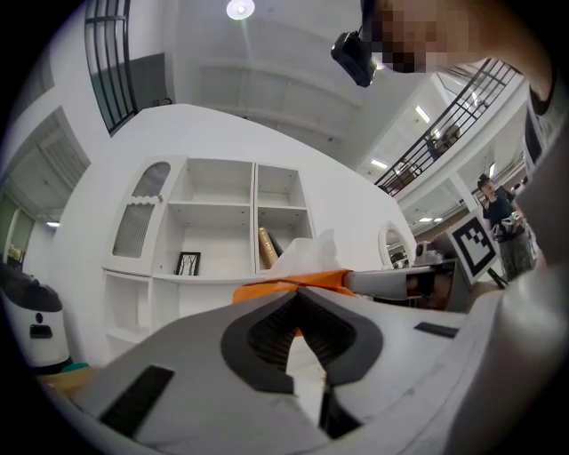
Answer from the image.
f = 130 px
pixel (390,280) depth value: 0.119 m.
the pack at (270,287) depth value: 0.158 m.
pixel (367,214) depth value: 1.229 m.
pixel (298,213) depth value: 0.715 m.
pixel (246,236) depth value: 0.763 m.
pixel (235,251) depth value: 0.706 m.
